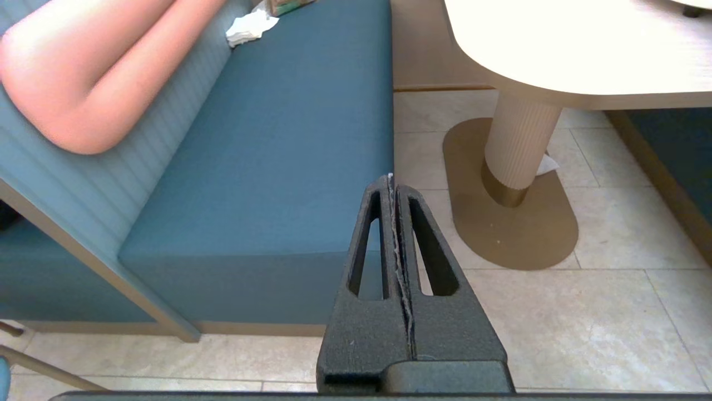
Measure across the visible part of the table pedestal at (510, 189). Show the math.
Physical span ≈ 48.1 cm
Edge pixels: (498, 102), (522, 269)
Span in pixels = √((522 − 498)² + (269 − 102)²) = 169 px
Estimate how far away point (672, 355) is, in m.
0.86
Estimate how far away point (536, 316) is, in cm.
94.1
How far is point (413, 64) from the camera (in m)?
1.55
